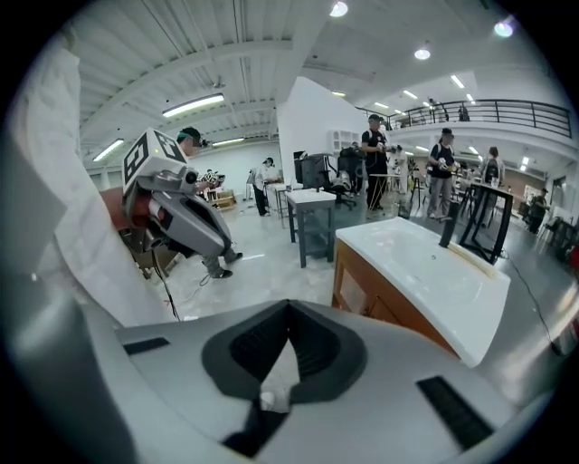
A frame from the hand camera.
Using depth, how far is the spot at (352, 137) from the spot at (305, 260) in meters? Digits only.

4.19

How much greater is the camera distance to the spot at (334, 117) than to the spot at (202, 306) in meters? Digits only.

2.05

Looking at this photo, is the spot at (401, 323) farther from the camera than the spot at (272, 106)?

no

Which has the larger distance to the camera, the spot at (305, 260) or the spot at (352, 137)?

spot at (352, 137)

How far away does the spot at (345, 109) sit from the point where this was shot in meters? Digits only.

3.20

